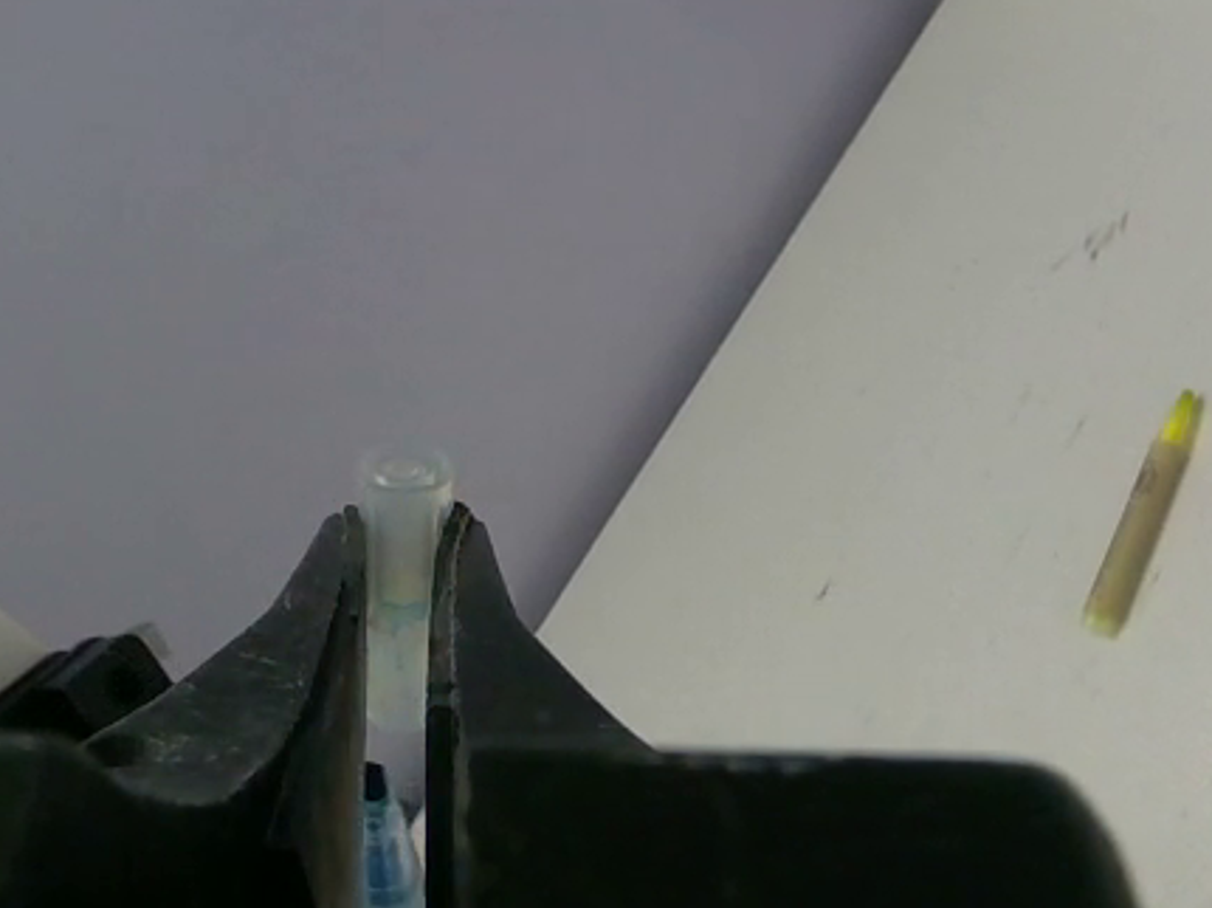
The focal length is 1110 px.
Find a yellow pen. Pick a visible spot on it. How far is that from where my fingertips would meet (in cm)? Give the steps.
Where the fingertips would meet: at (407, 543), depth ≈ 14.9 cm
Yellow pen: at (1137, 554), depth ≈ 42.6 cm
Ahead = object depth - fingertip depth = 42.6 - 14.9 = 27.7 cm
Right of the fingertips ≈ 27.3 cm
Down from the fingertips ≈ 3.9 cm
Straight-line distance = √(ahead² + right² + down²) = √(27.7² + 27.3² + 3.9²) = 39.1 cm
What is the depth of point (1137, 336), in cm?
48.3
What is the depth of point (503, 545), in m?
0.793
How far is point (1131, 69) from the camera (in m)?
0.567
